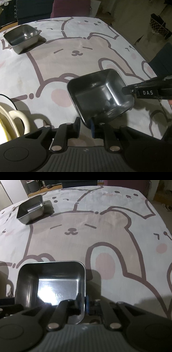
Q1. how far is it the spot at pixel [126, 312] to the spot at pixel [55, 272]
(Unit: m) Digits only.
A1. 0.145

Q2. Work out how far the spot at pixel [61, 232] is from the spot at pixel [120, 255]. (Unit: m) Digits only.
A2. 0.167

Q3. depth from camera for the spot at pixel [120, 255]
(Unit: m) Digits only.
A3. 0.230

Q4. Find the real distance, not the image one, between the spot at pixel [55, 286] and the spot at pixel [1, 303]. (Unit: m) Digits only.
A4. 0.113

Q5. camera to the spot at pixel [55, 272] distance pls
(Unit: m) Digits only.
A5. 0.182

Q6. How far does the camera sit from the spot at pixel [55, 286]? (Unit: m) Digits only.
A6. 0.189

